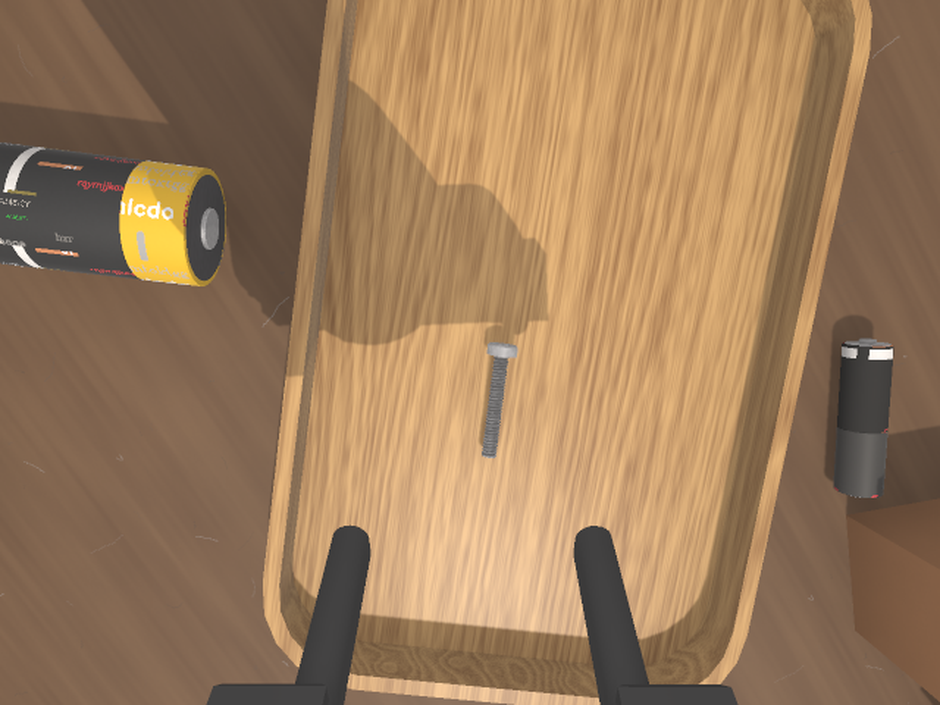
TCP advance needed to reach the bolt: 6.5 cm
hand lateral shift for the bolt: right: 0.8 cm
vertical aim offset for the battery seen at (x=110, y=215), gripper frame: up: 5.3 cm
